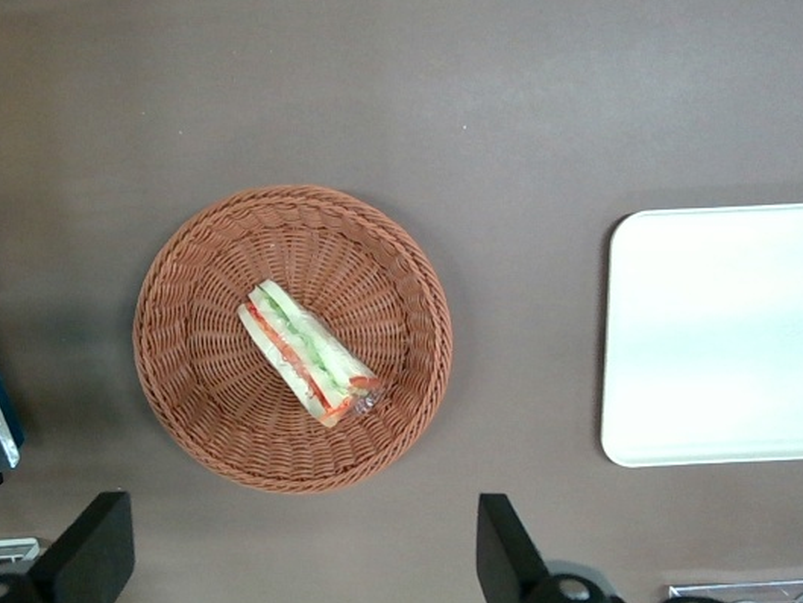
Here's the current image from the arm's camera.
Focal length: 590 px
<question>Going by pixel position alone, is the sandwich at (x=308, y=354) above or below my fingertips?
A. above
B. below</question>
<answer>A.</answer>
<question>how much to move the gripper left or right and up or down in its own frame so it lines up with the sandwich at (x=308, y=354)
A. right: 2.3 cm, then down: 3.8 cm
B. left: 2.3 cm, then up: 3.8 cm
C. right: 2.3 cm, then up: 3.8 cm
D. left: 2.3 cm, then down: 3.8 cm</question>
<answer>D.</answer>
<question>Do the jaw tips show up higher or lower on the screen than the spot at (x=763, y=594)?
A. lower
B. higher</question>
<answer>B.</answer>
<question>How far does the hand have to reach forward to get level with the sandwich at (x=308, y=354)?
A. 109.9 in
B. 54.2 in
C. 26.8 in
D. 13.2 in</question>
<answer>D.</answer>
